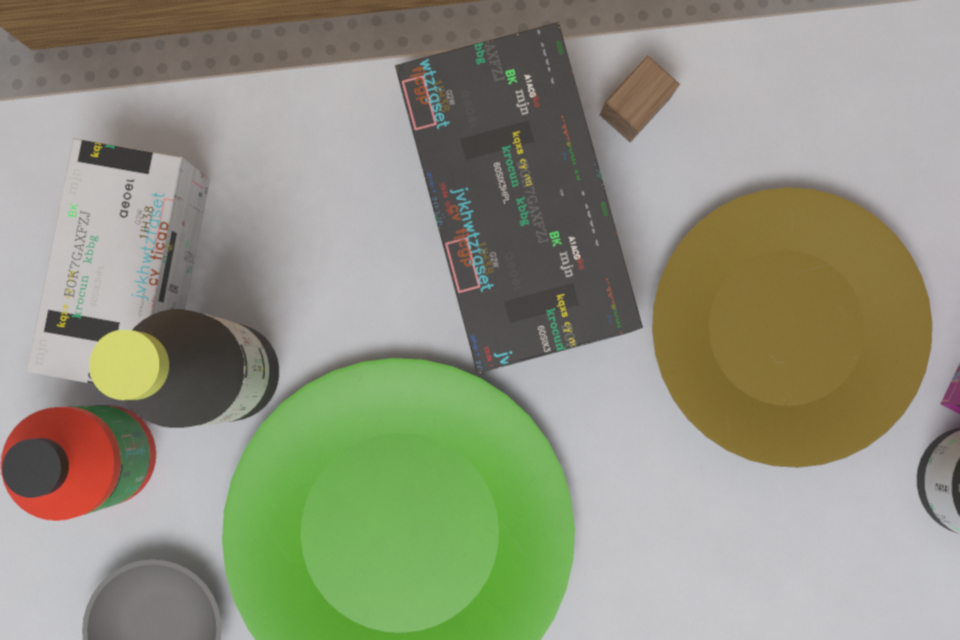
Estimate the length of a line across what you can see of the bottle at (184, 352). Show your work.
Actual span ≈ 5.8 cm
Edge pixels: (184, 309), (184, 427)
Apparent span = 427 - 309 = 118 px
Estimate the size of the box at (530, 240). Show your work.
Actual span ≈ 18.0 cm
Edge pixels: (477, 43), (560, 351)
Apparent span = sqrt((560 - 477)^2 + (351 - 43)^2) = 319 px
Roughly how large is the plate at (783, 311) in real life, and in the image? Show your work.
Actual span ≈ 16.7 cm
Edge pixels: (729, 202), (854, 452)
Apparent span = sqrt((854 - 729)^2 + (452 - 202)^2) = 280 px
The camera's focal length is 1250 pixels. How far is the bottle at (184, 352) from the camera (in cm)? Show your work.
Depth = focal length * actual span / apparent span = 1250 * 5.8 / 118 = 61.4 cm
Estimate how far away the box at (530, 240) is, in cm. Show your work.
Depth = focal length * actual span / apparent span = 1250 * 18.0 / 319 = 70.5 cm
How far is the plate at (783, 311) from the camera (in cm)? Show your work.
Depth = focal length * actual span / apparent span = 1250 * 16.7 / 280 = 74.6 cm
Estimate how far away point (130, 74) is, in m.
1.43
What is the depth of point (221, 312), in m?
0.77
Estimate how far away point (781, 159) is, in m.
0.78
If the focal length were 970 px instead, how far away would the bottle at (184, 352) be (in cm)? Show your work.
Depth = focal length * actual span / apparent span = 970 * 5.8 / 118 = 47.7 cm
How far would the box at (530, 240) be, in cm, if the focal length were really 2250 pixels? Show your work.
Depth = focal length * actual span / apparent span = 2250 * 18.0 / 319 = 127.0 cm
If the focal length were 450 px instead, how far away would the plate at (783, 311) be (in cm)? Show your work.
Depth = focal length * actual span / apparent span = 450 * 16.7 / 280 = 26.8 cm
